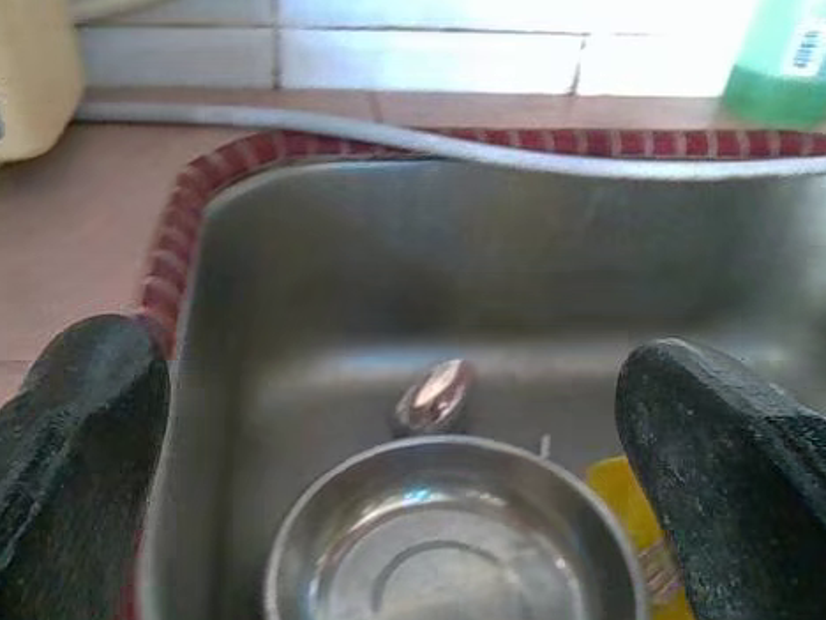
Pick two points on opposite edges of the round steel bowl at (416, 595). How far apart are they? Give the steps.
Actual span: about 16.6 cm
Opposite edges: (263, 595), (643, 595)
Span in pixels = 643 - 263 = 380 px
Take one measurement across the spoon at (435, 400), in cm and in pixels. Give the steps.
Actual span: about 3.0 cm
Opposite edges: (419, 384), (455, 420)
Span in pixels = sqrt((455 - 419)^2 + (420 - 384)^2) = 51 px
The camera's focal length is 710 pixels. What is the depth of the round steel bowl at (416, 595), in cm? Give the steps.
Distance = focal length * actual span / span in pixels = 710 * 16.6 / 380 = 31.0 cm
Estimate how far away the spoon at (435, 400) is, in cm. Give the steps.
Distance = focal length * actual span / span in pixels = 710 * 3.0 / 51 = 41.8 cm
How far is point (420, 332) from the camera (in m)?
0.446
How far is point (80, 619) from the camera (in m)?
0.072
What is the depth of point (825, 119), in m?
0.429
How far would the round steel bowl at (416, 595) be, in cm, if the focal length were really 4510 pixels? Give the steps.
Distance = focal length * actual span / span in pixels = 4510 * 16.6 / 380 = 197.0 cm
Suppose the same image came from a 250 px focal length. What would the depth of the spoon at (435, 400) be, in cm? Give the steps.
Distance = focal length * actual span / span in pixels = 250 * 3.0 / 51 = 14.7 cm
